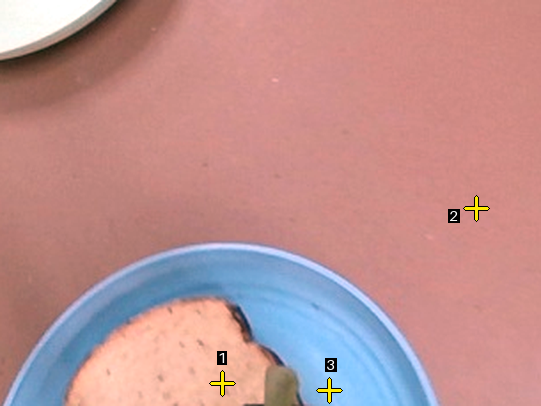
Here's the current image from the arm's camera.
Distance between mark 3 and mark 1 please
0.046 meters.

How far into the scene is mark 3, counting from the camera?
0.298 meters.

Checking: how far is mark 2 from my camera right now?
0.320 meters.

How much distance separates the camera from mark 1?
0.295 meters.

